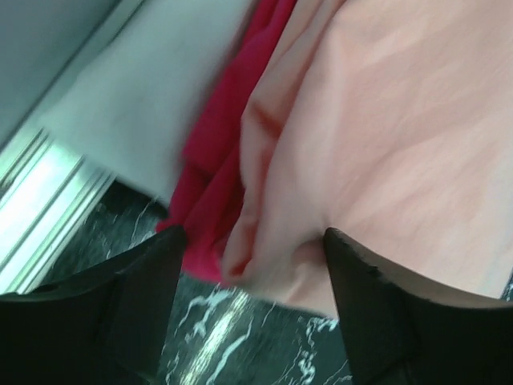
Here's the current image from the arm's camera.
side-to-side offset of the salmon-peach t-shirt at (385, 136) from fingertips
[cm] right: 6.5
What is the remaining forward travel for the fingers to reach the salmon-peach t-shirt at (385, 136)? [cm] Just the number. 4.1
